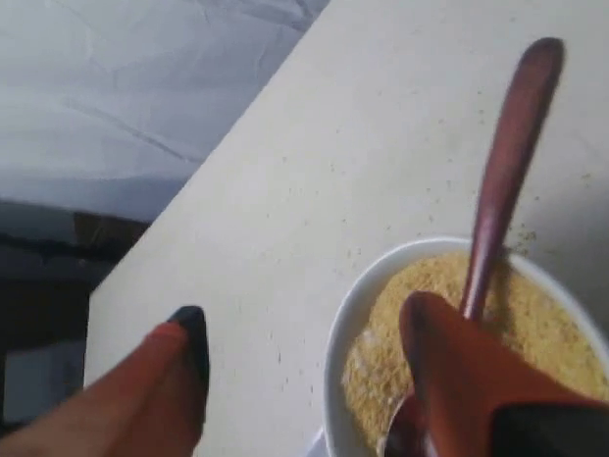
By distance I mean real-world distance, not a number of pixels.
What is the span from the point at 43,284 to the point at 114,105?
1212mm

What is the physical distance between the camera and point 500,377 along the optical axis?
81 millimetres

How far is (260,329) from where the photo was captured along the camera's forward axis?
14.62 inches

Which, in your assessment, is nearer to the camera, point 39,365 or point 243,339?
point 243,339

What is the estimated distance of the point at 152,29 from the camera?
0.500m

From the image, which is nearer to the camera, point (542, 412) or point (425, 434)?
point (542, 412)

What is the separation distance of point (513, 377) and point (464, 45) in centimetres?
20.9

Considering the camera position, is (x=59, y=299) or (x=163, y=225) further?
(x=59, y=299)

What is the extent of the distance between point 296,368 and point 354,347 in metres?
0.125

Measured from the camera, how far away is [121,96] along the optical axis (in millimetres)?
576

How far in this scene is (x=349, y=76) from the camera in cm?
32.2

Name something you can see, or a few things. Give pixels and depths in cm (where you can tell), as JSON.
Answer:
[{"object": "bowl", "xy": [346, 326], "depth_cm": 21.4}, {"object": "grain", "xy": [437, 286]}, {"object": "spoon handle", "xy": [506, 159], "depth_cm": 15.0}]

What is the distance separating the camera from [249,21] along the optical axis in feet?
1.667

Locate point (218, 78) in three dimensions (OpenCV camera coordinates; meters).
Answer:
(-0.103, -0.179, 0.572)

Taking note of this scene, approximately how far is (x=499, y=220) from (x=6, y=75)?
0.565m

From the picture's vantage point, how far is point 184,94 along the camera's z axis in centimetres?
58.6

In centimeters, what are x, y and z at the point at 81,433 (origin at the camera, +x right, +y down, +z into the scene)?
(-3.1, 2.8, 6.8)

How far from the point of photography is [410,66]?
27.6 cm
